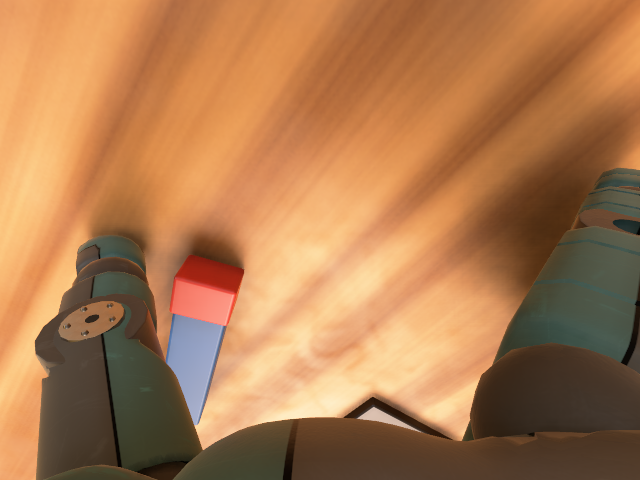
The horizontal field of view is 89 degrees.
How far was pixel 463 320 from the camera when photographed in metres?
0.198

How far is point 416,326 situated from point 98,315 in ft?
0.540

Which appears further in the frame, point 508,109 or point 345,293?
point 345,293

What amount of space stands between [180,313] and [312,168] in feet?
0.328

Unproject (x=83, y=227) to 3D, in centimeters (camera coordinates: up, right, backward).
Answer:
(0.6, -12.2, -16.8)

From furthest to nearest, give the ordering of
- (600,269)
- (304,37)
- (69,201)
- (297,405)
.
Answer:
(297,405) > (69,201) > (304,37) > (600,269)

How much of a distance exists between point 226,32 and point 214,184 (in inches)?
2.49

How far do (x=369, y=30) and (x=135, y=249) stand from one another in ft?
0.473

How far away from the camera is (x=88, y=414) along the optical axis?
78 mm

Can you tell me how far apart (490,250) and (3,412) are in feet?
1.189

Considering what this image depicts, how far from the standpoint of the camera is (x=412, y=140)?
0.145 m

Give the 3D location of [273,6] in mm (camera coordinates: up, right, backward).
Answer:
(87, -17, -121)

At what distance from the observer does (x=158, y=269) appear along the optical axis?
0.593ft

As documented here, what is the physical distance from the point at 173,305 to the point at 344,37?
0.145 m

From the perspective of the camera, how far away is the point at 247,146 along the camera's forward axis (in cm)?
14.7

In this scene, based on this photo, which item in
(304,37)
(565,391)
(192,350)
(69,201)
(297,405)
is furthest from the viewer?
(297,405)

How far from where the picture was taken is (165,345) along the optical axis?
0.691ft

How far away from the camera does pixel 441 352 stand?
0.695ft

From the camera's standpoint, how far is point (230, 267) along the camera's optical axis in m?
0.176

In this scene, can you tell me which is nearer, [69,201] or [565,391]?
[565,391]

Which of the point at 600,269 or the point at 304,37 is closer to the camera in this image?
the point at 600,269

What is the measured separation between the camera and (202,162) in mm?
151

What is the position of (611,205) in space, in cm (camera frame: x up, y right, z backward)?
(1.0, 8.5, -9.4)
